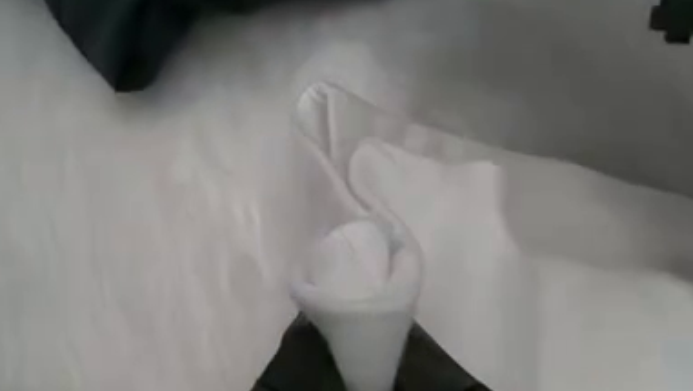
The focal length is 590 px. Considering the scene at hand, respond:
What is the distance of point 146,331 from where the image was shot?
0.169 meters

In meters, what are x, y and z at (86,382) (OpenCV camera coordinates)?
(-0.077, 0.055, 0.164)

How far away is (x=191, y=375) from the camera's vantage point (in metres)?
0.165

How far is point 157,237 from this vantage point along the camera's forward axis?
177mm

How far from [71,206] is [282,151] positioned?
6.9 cm

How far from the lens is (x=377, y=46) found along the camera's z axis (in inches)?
7.74

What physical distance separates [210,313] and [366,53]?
0.096m

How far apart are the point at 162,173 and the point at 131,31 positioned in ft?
0.146

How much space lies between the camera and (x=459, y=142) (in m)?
0.185

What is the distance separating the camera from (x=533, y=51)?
0.642ft

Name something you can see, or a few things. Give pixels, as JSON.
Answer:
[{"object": "white garment", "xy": [361, 270]}]

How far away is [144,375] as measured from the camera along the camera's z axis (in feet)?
0.542

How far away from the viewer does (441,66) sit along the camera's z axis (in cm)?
19.4

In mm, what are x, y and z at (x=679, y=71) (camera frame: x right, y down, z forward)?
(102, -38, 193)
